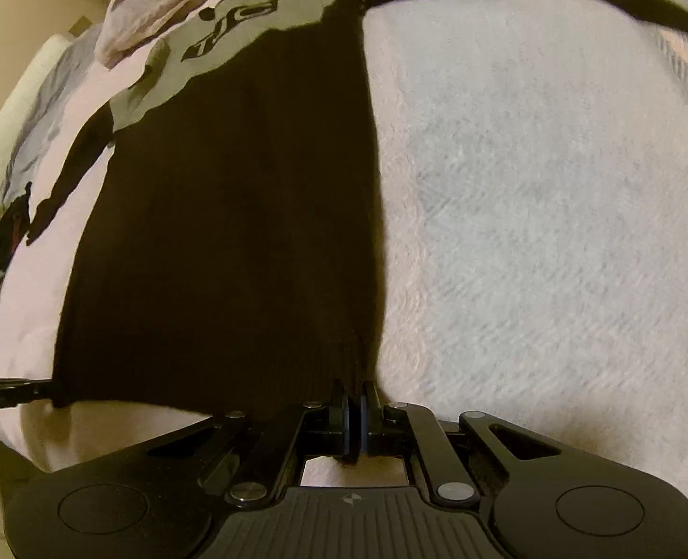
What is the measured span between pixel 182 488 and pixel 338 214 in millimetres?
153

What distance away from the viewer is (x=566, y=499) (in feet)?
0.143

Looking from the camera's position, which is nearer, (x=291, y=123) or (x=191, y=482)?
(x=191, y=482)

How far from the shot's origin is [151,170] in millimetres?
306

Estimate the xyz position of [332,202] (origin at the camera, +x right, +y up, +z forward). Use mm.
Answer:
(-6, 41, 185)

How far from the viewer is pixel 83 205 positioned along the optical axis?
37.1 centimetres

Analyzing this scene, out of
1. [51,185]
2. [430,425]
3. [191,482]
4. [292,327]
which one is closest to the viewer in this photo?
[191,482]

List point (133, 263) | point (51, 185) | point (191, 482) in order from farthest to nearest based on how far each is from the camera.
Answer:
point (51, 185) > point (133, 263) > point (191, 482)

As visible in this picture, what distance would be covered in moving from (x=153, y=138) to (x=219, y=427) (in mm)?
352

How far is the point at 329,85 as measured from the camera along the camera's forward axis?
0.218 meters

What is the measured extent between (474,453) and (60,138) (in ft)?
3.077

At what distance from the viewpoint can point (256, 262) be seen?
7.52 inches

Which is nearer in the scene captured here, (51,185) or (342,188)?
(342,188)

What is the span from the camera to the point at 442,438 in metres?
0.070

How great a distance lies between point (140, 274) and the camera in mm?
237

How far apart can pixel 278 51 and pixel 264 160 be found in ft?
0.423

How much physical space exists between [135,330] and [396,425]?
0.712ft

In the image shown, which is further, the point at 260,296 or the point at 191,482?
the point at 260,296

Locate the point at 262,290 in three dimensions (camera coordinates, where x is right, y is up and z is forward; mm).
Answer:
(-44, -6, 184)

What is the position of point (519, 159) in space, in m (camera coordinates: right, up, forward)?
(0.100, 0.069, 0.175)

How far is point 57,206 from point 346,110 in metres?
0.521

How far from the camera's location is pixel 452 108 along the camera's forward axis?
199 mm

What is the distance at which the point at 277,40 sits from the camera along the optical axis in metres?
0.263
